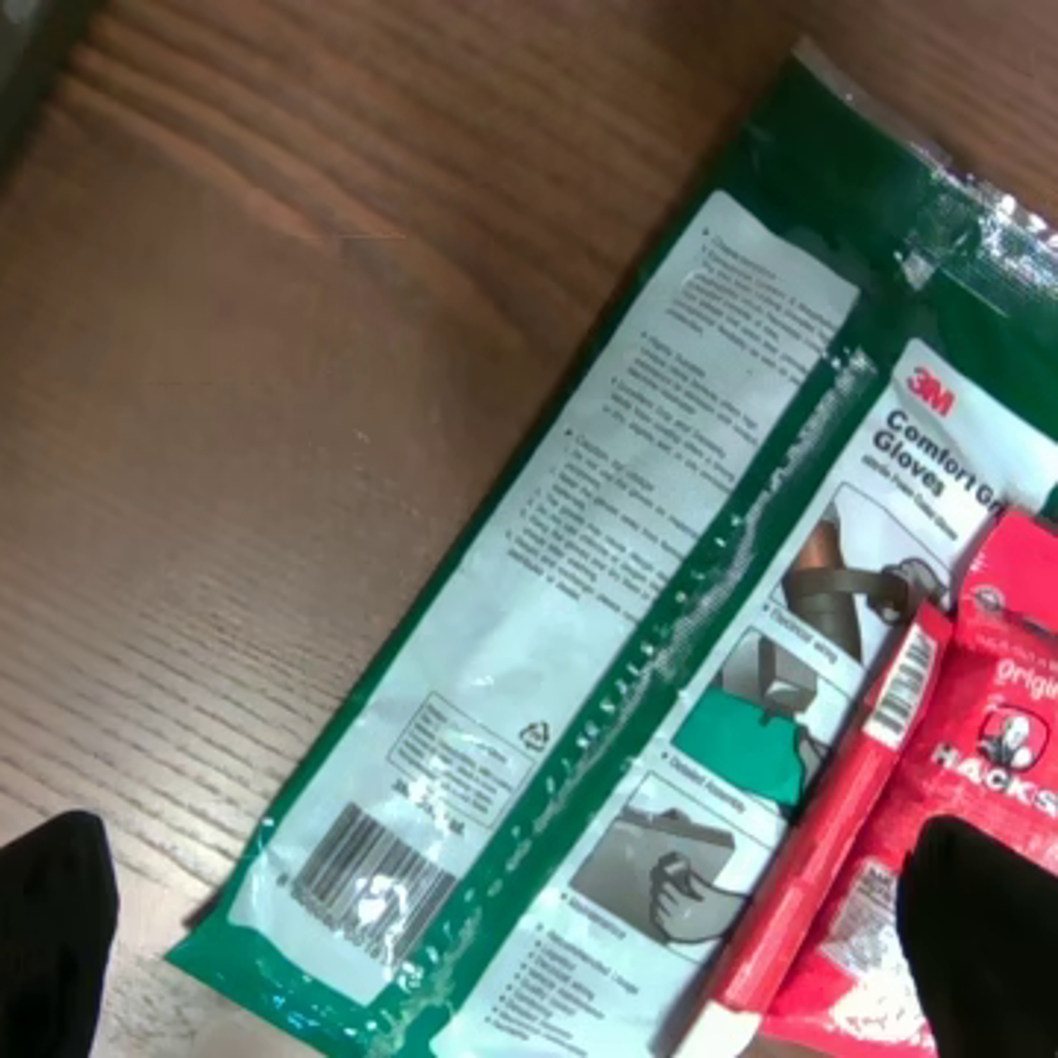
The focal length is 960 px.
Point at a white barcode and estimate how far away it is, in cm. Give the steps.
Position in the image: (371, 886)
Edge pixels: (315, 847), (425, 926)
Size in pixels = √((425 − 315)² + (926 − 847)²) = 135 px
Actual size ≈ 3.7 cm
Distance from the camera = focal length × actual size ÷ size in pixels = 960 × 3.7 ÷ 135 = 26.3 cm
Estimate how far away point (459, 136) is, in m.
0.269
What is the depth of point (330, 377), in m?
0.269
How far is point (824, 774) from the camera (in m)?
0.259
